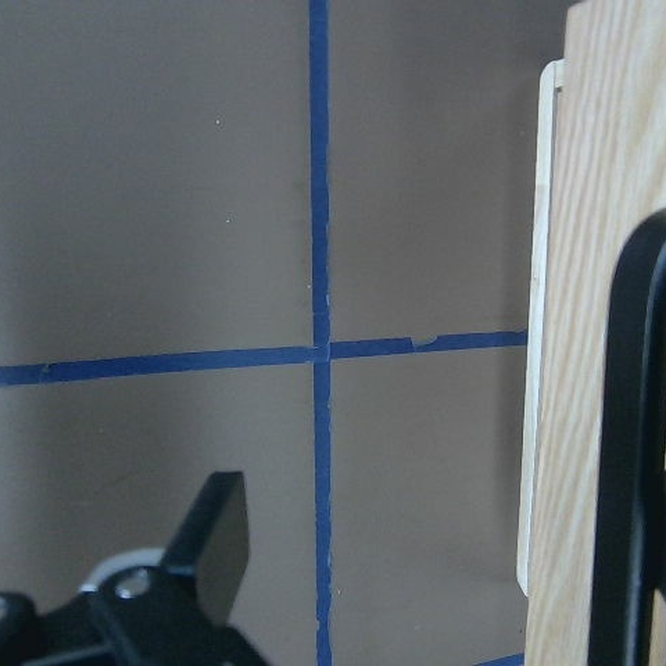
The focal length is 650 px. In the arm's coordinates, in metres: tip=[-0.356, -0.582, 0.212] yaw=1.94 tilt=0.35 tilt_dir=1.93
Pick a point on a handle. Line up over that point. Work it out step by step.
Handle: at (632, 415)
Spot straight below the gripper: (291, 328)
Offset right in the image ≈ 0.027 m
Offset up in the image ≈ 0.026 m (measured in the arm's xy plane; from this camera angle, the point appears below the landing spot)
Image right, in the arm's axes = (cos(yaw), sin(yaw)) = (cos(1.94), sin(1.94)) = (-0.361, 0.933)
Image up, in the arm's axes = (-sin(yaw), cos(yaw)) = (-0.933, -0.361)
Move = offset right · image right + offset up · image up = 0.027 · (-0.361, 0.933) + 0.026 · (-0.933, -0.361) = (-0.034, 0.016) m
New position = tip + move = (-0.356, -0.582) + (-0.034, 0.016) = (-0.390, -0.566) m
Distance to move = √((-0.034)² + 0.016²) = 0.038 m
Lined up before moving (within 0.02 m)? 0.038 ≥ 0.02, so no
